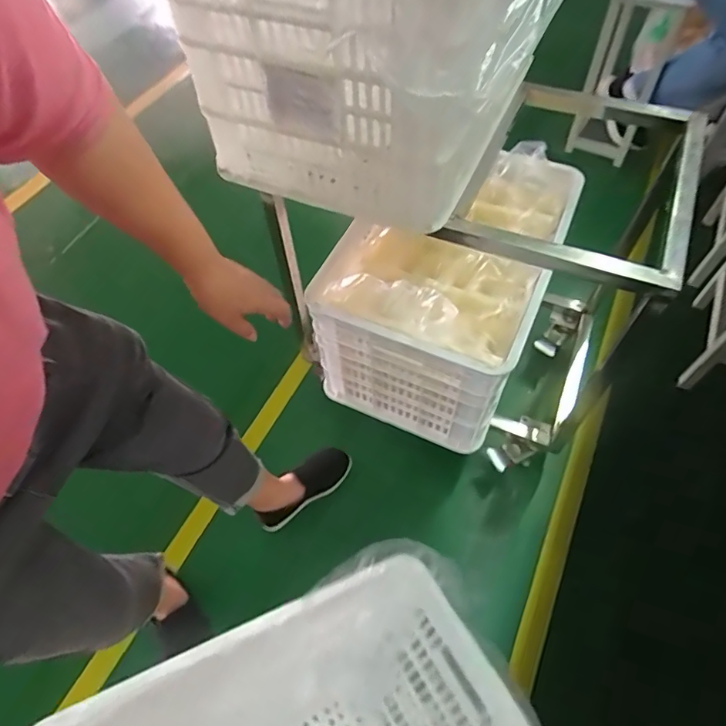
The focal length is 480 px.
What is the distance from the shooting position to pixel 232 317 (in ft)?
1.711

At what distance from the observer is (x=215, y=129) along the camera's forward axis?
64.8cm

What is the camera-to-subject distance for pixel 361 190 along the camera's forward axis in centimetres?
65.2

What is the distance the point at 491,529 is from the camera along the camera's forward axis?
1058mm

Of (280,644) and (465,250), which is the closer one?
(280,644)

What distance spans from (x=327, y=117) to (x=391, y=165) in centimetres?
9.0

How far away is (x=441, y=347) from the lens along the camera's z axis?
0.750 meters

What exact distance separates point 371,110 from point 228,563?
871mm

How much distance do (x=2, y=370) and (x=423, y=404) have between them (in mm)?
727

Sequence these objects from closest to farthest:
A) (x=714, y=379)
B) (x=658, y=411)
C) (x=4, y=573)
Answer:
(x=4, y=573) → (x=714, y=379) → (x=658, y=411)

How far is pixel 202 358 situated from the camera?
3.065 ft

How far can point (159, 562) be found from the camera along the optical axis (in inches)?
33.85

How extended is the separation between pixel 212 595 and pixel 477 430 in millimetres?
611

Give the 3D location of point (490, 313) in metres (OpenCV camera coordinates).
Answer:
(0.211, -0.082, 0.797)

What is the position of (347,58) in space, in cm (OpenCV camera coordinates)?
(-1.6, -30.7, 48.7)

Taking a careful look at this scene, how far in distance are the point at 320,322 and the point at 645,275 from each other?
482 millimetres

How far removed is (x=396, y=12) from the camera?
0.408m

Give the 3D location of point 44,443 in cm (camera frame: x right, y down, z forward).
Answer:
(-31.4, 7.9, 47.5)

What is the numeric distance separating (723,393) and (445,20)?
1253 mm

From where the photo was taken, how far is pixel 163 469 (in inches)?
26.68

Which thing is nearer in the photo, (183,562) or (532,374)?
(183,562)

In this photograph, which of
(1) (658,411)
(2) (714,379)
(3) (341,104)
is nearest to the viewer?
(3) (341,104)

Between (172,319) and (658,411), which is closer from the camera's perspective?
(172,319)
